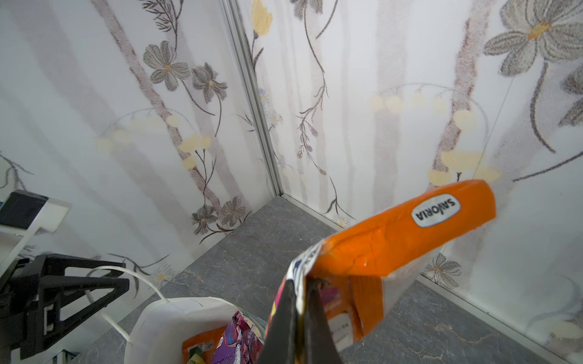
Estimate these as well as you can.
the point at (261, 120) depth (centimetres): 69.7
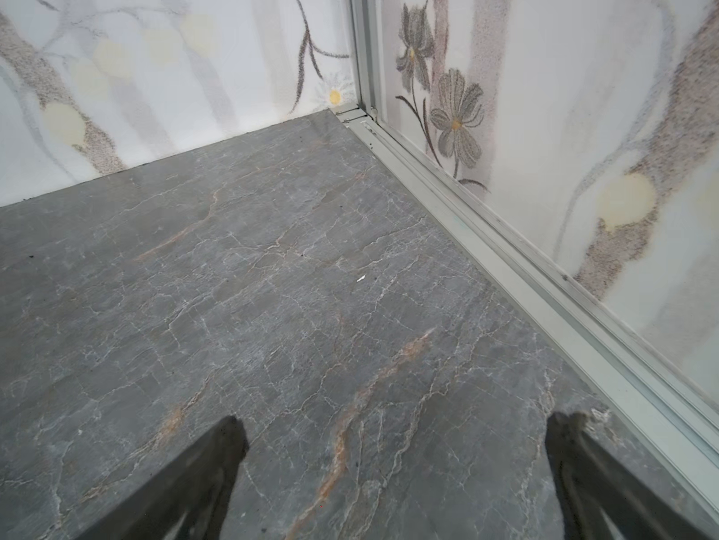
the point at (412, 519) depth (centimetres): 16.4
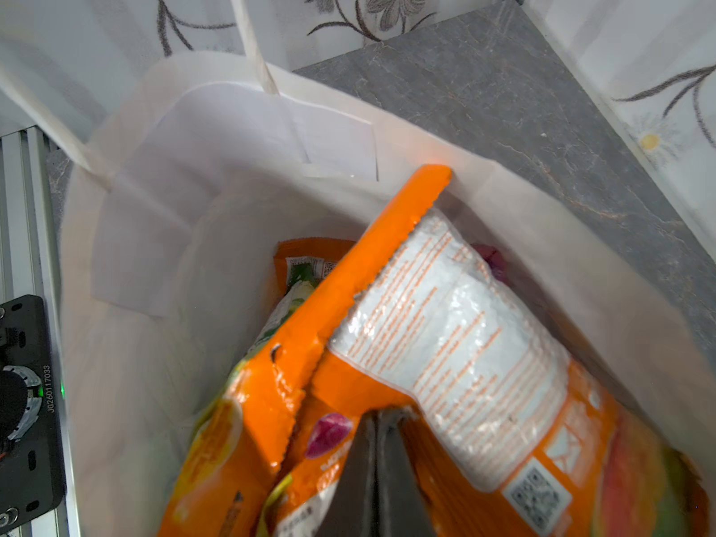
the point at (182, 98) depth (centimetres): 9.4
